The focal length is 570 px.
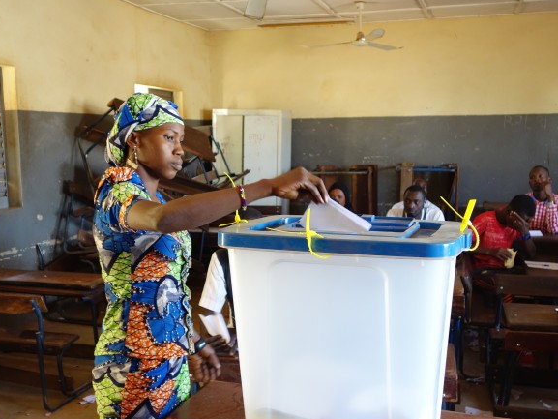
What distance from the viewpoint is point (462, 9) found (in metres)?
6.33

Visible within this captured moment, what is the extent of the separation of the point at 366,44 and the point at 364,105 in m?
1.47

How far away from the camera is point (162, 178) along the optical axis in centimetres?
159

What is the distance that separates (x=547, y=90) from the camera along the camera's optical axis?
664cm

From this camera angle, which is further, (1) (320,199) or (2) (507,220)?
(2) (507,220)

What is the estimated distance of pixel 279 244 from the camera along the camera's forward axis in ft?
3.04

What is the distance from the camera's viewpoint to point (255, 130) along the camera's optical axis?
7.23m

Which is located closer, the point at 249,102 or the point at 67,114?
the point at 67,114

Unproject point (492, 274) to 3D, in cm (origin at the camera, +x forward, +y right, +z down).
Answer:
(406, 152, 46)

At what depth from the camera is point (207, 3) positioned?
19.7ft

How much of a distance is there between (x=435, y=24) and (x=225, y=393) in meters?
6.43

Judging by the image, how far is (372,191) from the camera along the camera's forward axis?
7.22 meters

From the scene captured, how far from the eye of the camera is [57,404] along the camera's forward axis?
3.50 meters

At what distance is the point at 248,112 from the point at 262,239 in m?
6.45

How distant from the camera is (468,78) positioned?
686 centimetres

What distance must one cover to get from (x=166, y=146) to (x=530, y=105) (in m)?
6.22

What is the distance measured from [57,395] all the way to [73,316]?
5.09 ft

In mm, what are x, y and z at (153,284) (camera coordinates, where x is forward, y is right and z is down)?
(1438, -317, 188)

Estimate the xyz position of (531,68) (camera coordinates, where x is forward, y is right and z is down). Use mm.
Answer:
(6666, 2942, -1646)

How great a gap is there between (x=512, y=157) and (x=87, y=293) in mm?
5242

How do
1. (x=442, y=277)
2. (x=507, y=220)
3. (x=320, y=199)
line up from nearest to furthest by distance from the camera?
1. (x=442, y=277)
2. (x=320, y=199)
3. (x=507, y=220)

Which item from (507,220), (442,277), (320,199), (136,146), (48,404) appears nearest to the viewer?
(442,277)

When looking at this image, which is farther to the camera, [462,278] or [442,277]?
[462,278]
